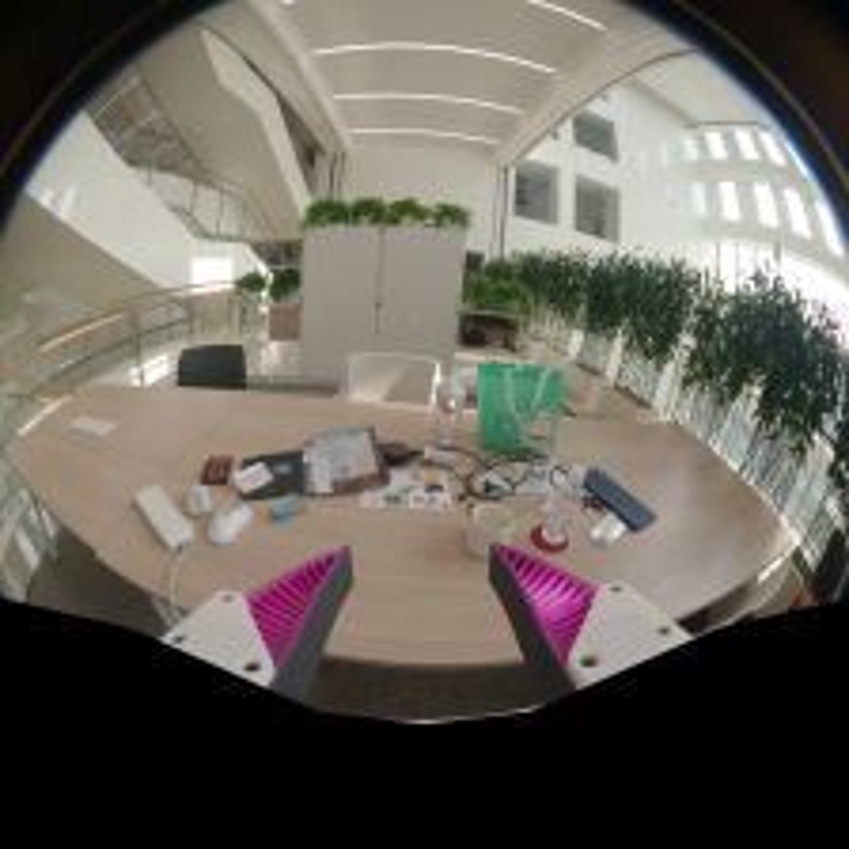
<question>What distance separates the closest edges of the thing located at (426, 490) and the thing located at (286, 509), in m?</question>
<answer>About 0.127 meters</answer>
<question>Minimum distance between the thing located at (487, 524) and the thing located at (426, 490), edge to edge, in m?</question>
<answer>About 0.045 meters</answer>
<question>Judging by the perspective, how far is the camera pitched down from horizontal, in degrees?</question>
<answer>About 25 deg</answer>
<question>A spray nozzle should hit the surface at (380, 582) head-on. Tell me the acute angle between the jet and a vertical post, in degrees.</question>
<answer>About 0 deg</answer>
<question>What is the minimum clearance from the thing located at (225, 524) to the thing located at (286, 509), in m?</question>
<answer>About 0.043 meters</answer>
